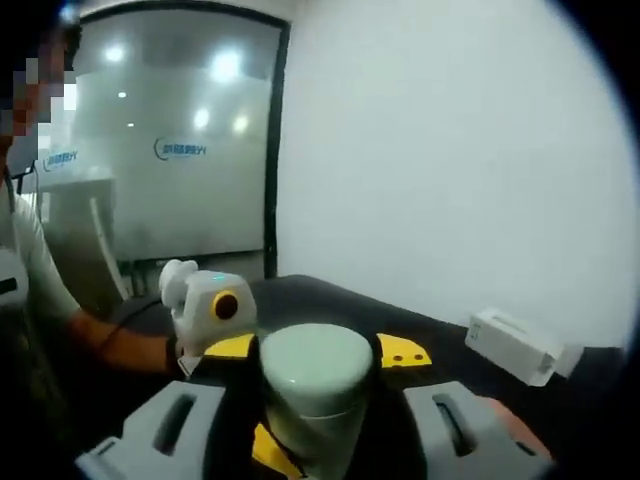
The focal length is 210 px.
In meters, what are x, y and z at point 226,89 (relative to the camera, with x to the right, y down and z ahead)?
(-0.435, -0.710, 0.747)

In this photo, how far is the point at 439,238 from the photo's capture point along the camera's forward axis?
42.1cm

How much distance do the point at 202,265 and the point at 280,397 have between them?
89.3cm

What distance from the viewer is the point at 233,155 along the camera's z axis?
839mm

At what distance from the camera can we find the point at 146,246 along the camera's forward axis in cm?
65.3

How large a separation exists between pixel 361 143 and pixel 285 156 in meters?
0.43

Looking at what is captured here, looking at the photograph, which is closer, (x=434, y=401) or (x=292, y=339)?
(x=434, y=401)

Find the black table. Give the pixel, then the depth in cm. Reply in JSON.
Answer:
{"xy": [331, 292], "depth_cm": 63.0}

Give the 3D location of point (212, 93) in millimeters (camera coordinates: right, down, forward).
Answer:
(-487, -671, 711)

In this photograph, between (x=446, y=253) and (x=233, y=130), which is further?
(x=233, y=130)

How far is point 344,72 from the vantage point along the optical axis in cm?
57.9

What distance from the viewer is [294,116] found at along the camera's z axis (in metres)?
0.82

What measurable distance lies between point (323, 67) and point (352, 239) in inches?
27.86

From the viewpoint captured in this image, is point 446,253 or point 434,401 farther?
point 446,253

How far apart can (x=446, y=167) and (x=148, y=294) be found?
1127 mm

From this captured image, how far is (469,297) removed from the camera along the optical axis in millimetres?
362

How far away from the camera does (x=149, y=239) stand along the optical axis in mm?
660

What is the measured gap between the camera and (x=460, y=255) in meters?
0.38
